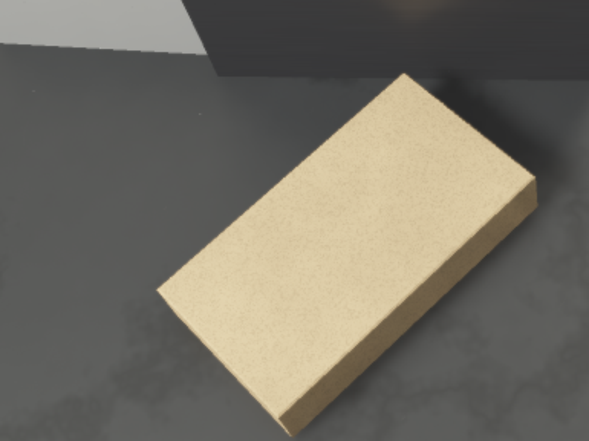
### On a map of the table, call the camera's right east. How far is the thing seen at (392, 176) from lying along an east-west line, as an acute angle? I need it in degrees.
41°

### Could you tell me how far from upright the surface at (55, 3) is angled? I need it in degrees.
0°

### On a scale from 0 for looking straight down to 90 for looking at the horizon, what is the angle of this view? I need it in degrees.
30°

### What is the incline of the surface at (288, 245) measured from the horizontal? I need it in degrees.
0°

